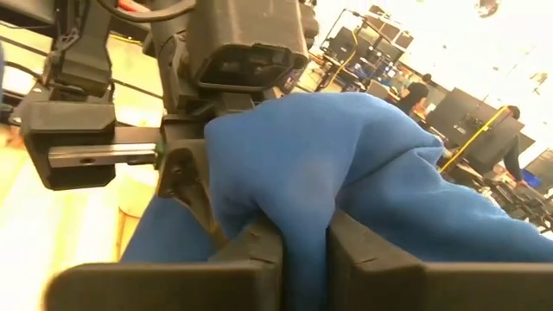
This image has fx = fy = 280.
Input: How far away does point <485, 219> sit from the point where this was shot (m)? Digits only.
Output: 0.097
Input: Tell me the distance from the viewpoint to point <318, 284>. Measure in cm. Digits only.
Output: 7.8
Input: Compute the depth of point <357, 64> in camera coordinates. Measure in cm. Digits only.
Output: 432.1
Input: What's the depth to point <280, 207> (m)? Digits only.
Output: 0.079
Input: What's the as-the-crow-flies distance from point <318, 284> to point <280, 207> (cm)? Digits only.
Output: 2.4
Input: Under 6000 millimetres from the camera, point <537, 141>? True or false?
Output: True.
